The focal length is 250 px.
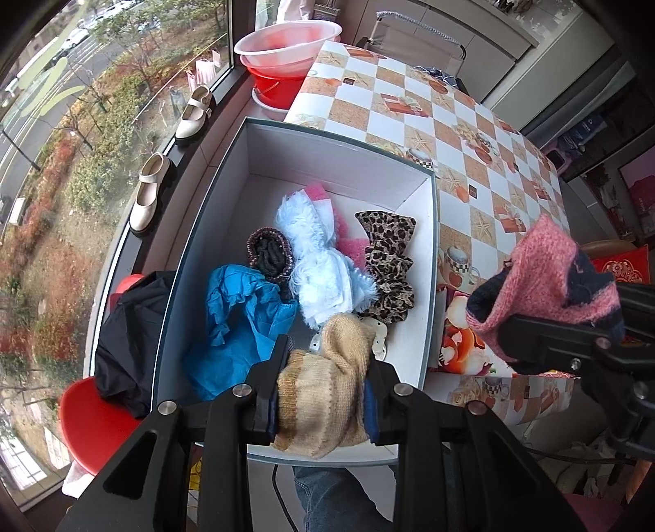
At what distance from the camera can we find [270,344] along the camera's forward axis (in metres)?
0.183

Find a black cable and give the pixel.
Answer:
(279, 496)

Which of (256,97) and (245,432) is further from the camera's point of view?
(256,97)

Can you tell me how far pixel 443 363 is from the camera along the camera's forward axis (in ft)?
0.738

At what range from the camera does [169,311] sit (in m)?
0.155

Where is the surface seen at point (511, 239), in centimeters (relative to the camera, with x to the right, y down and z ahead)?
(35.7, -7.5, 36.8)

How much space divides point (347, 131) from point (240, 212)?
211mm

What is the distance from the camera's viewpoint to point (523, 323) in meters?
0.072

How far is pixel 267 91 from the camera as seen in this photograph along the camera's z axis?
0.760 meters

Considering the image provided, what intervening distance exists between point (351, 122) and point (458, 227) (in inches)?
9.36

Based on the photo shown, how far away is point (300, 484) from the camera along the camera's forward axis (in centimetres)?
38.8

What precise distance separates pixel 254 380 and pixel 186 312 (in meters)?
0.134

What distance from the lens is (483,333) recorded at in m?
0.082

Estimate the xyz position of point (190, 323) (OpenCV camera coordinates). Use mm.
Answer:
(-115, 39, 199)

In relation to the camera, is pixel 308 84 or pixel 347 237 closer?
pixel 347 237

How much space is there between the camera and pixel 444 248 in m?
0.327

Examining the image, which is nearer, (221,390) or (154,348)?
(221,390)

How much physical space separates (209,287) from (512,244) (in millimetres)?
486
